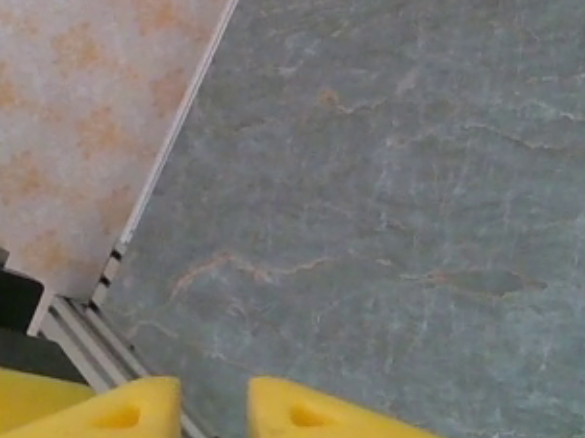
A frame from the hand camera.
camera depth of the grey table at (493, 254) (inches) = 18.4
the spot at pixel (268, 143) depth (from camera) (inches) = 24.8
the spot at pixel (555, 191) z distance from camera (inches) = 17.7
